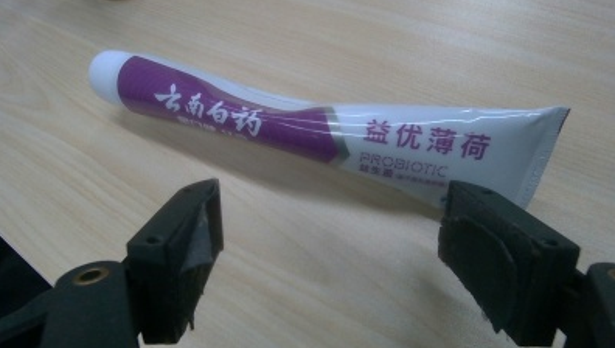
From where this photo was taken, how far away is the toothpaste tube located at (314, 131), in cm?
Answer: The toothpaste tube located at (314, 131) sits about 12.0 centimeters away.
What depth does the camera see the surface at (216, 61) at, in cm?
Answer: It's about 18.9 centimeters away.
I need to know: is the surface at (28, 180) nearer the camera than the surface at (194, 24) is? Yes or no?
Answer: yes
